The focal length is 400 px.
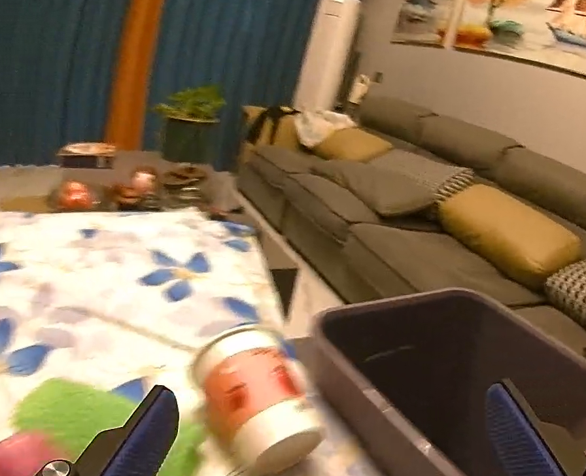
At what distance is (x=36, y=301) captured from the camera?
32.9 centimetres

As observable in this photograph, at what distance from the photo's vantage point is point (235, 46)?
298.0 centimetres

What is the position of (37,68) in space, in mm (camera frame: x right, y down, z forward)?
(-1940, -1316, 2357)

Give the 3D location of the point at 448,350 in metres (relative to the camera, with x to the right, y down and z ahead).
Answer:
(0.177, 0.127, 0.417)

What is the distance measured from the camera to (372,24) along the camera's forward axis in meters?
3.05

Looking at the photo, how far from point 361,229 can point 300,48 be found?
7.572ft

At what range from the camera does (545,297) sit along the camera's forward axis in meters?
1.29

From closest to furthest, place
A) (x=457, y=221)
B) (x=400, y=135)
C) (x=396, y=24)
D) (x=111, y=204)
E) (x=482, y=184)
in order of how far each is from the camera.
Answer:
(x=111, y=204) → (x=457, y=221) → (x=482, y=184) → (x=400, y=135) → (x=396, y=24)

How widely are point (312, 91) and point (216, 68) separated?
2.686ft

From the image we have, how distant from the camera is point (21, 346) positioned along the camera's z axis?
0.27 metres

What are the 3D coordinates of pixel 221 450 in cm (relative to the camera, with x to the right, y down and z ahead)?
(-5.1, 13.9, 23.5)

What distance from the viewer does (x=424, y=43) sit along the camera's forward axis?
2.54 meters

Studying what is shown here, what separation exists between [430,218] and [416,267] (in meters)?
0.58

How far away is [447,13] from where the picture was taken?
231.8 cm

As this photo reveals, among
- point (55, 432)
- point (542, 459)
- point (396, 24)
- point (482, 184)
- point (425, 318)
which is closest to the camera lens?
point (542, 459)

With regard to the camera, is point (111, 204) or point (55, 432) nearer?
point (55, 432)

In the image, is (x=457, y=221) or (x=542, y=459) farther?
(x=457, y=221)

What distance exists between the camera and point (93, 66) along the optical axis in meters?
2.57

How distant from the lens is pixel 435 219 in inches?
70.81

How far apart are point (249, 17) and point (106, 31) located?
114.4 cm

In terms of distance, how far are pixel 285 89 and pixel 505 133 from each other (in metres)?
1.96

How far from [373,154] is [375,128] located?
0.50 metres
